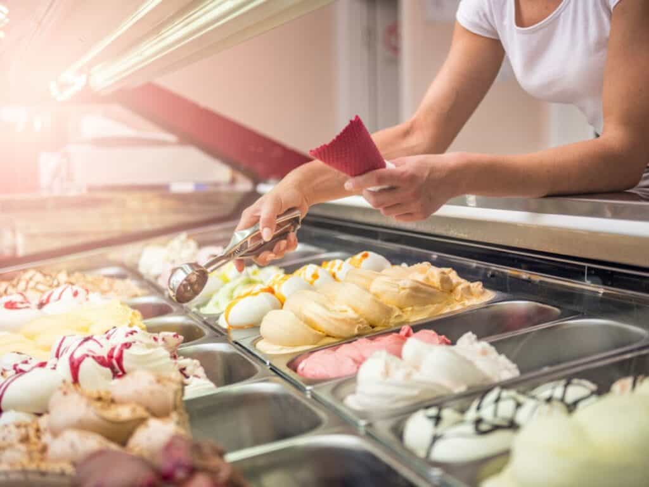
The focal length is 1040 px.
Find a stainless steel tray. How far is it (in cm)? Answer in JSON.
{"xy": [443, 323], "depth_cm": 116.5}
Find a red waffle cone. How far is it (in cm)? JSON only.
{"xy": [351, 151], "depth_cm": 100.5}
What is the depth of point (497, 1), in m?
1.396
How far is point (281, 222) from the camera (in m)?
1.305
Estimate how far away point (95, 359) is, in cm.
106.0
